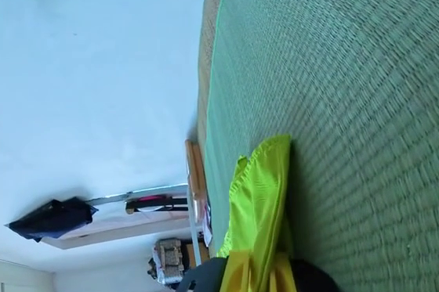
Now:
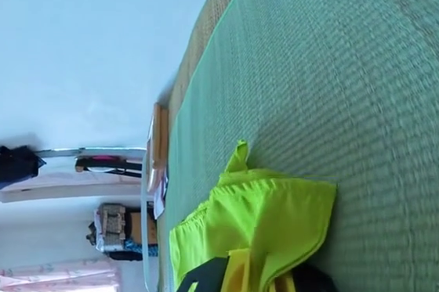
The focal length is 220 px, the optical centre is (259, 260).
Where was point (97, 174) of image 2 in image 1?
[148, 214]
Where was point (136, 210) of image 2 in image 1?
[189, 241]
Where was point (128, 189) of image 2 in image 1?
[180, 223]
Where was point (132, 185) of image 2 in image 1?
[182, 219]
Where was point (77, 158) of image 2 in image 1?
[126, 201]
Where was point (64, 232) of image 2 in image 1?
[126, 270]
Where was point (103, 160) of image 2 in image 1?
[150, 200]
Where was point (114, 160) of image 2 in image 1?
[160, 198]
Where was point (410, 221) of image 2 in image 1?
[378, 218]
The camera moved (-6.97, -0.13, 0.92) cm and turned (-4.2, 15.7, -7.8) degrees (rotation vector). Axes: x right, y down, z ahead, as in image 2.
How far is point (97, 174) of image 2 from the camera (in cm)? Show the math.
Same point in image 1: (148, 214)
Lens distortion: too large to triangulate
Depth by eye: about 226.8 cm
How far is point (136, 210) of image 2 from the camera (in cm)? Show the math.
Same point in image 1: (189, 241)
Lens distortion: too large to triangulate
Depth by eye: about 354.1 cm
